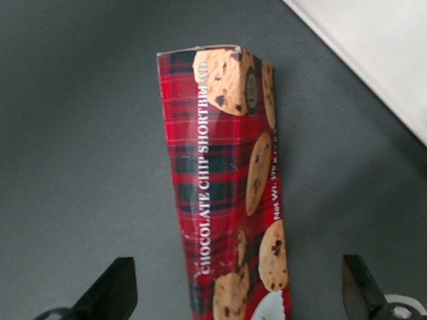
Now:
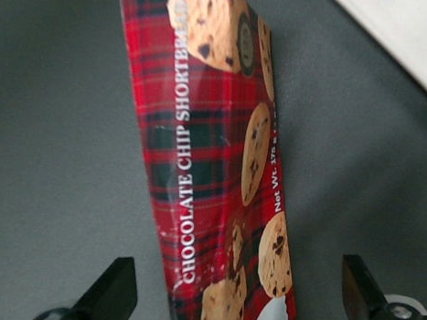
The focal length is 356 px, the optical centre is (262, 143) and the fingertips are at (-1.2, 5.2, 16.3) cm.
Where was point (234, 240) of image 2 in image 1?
[239, 243]
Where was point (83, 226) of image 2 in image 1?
[113, 228]
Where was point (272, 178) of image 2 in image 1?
[271, 192]
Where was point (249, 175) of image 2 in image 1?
[252, 191]
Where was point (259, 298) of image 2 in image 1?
[259, 291]
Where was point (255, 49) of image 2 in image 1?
[259, 91]
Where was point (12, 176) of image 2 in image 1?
[54, 185]
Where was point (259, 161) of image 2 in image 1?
[261, 179]
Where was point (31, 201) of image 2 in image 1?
[69, 206]
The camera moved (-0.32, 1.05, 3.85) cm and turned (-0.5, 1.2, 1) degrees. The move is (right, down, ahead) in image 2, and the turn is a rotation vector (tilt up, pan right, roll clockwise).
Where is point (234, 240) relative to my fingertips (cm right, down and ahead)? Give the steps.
Same point in image 1: (239, 243)
Lens distortion: small
Corrected for the turn = (239, 243) rotated by (0.5, -1.2, -1) degrees = (233, 240)
Disparity in x = 233 - 234 = -1 px, too small to triangulate
Depth by eye ≈ 14.5 cm
Right of the camera = (x - centre x) * depth / focal length = (234 - 262) * 14.5 / 356 = -1.1 cm
Down from the camera = (y - centre y) * depth / focal length = (240 - 143) * 14.5 / 356 = 4.0 cm
Offset = (right, down, depth) - fingertips = (-1.1, 4.0, 14.5) - (-1.2, 5.2, 16.3) = (0.1, -1.2, -1.8) cm
Between the fingers? maybe
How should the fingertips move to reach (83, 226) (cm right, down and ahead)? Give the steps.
Same point in image 1: (113, 228)
Lens distortion: small
Corrected for the turn = (113, 228) rotated by (0.5, -1.2, -1) degrees = (106, 228)
Disparity in x = 106 - 83 = 23 px
Pixels from centre = 106 - 262 = -156 px
Depth = (focal length * move right - pixels from centre * move ahead) / disparity = (356 * (-0.32) - (-156) * 3.85) / 23 = (-113.92 - (-600.6)) / 23 = 486.68 / 23 = 21.2 cm
Right of the camera = (x - centre x) * depth / focal length = (83 - 262) * 21.2 / 356 = -10.7 cm
Down from the camera = (y - centre y) * depth / focal length = (226 - 143) * 21.2 / 356 = 4.9 cm
Offset = (right, down, depth) - fingertips = (-10.7, 4.9, 21.2) - (-1.2, 5.2, 16.3) = (-9.5, -0.3, 4.9) cm
Between the fingers? no
